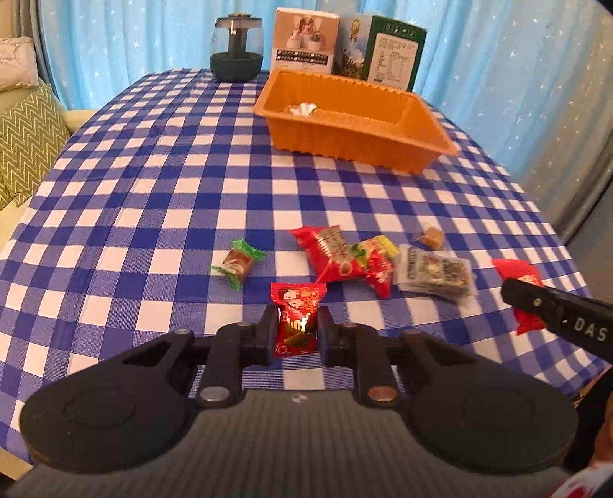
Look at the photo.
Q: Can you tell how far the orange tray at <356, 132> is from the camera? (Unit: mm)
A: 329
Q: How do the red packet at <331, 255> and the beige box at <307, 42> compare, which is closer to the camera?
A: red packet
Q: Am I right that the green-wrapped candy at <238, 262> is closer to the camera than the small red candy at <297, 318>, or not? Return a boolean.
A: false
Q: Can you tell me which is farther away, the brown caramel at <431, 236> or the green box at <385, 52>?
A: green box
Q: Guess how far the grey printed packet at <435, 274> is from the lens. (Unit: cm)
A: 24
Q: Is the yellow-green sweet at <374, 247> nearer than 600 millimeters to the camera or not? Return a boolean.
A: true
